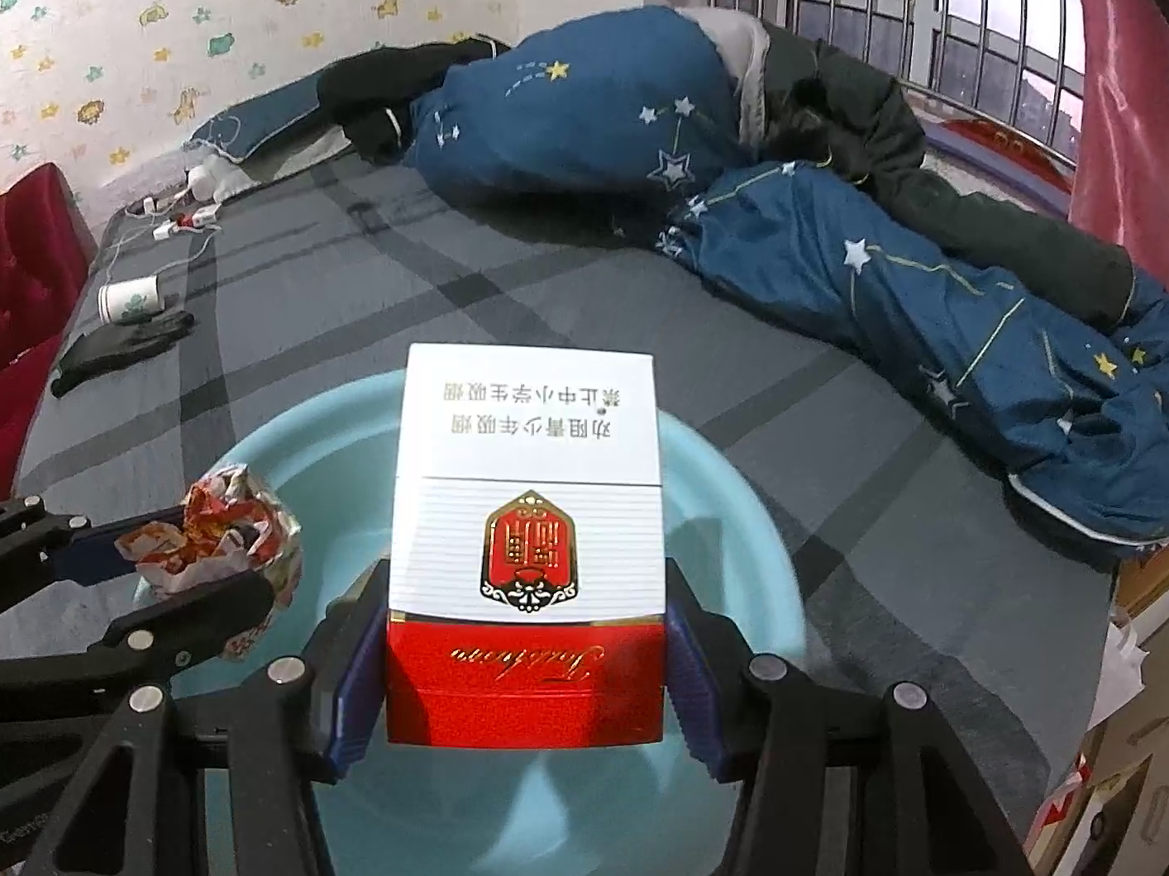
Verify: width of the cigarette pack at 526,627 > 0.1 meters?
no

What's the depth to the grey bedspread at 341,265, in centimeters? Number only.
61.1

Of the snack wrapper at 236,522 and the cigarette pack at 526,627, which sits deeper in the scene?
snack wrapper

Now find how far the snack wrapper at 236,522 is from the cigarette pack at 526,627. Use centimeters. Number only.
9.9

